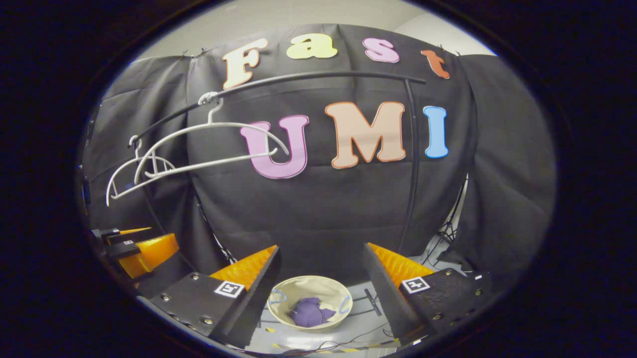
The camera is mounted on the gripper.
Looking through the camera, the surface at 433,131 is about 58.8 centimetres away.
Looking through the camera, the surface at 415,163 is about 34.2 centimetres away.
Looking through the camera, the surface at 420,233 is about 84.3 centimetres away.
Looking through the camera, the surface at 280,76 is about 25.1 centimetres away.
Looking through the camera, the surface at 218,222 is about 71.5 centimetres away.
Looking through the camera, the surface at 382,127 is about 59.2 centimetres away.
The distance from the camera to the surface at 373,148 is 62.7 centimetres.
The surface at 433,131 lies at a distance from the surface at 415,163 of about 46.0 centimetres.
